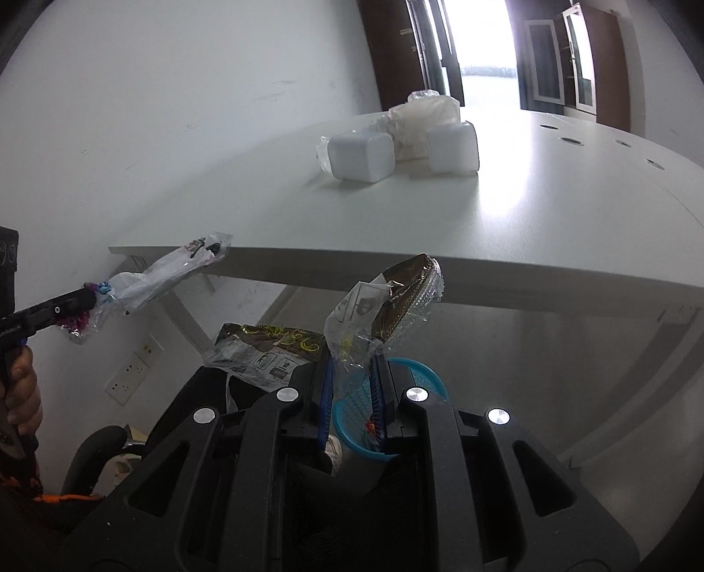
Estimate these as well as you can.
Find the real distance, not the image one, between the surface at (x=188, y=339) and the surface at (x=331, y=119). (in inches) About 57.2 in.
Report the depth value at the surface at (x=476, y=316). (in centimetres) About 97.4 cm.
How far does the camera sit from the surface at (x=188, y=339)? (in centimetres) About 67.8 cm.
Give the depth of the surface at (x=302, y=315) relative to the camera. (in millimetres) About 1192 mm.
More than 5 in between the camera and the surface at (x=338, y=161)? Yes.
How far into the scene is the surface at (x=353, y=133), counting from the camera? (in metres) About 0.294 m.
